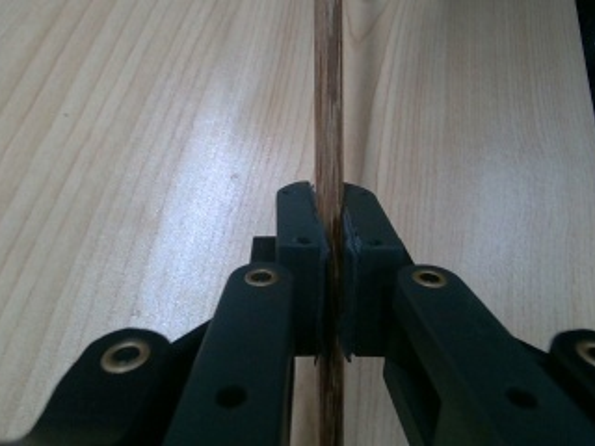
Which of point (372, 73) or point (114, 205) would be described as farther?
point (372, 73)

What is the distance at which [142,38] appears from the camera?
6.68 inches

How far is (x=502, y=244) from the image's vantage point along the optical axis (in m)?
0.136

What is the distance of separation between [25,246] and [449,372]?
0.436 ft

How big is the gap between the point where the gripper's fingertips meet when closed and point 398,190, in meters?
0.044

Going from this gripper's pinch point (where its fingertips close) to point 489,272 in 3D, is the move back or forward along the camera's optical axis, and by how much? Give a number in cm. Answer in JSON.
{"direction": "forward", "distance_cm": 1.9}

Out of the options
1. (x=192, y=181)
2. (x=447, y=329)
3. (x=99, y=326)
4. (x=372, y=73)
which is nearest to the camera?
(x=447, y=329)

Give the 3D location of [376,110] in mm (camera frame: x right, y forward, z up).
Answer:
(31, 158, 44)

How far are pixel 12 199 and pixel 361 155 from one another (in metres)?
0.123

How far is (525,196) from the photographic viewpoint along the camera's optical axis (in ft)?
0.474

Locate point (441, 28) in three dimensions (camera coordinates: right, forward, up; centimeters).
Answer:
(6.4, 17.8, 8.7)

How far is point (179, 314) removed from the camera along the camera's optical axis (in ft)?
0.401

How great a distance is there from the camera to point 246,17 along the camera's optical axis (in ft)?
0.580

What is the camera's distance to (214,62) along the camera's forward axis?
165mm

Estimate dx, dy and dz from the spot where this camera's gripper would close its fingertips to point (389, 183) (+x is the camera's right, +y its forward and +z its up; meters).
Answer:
(0.023, 0.032, 0.021)

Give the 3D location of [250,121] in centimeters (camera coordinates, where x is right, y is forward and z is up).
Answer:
(-1.8, 15.3, 3.9)

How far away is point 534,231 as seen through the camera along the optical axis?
0.139 meters

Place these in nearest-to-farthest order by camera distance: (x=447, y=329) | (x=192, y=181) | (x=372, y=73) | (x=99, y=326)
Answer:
(x=447, y=329) < (x=99, y=326) < (x=192, y=181) < (x=372, y=73)

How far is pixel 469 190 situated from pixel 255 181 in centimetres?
7.6

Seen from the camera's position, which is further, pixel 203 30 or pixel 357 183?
pixel 203 30

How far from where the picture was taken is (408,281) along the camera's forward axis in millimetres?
72

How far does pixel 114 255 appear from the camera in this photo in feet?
0.424

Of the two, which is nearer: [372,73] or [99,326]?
[99,326]

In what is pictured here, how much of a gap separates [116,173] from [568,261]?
15.8 centimetres

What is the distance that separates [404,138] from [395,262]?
0.287 feet

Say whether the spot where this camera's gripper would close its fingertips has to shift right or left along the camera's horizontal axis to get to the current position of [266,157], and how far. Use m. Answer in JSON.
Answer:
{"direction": "left", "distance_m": 0.021}
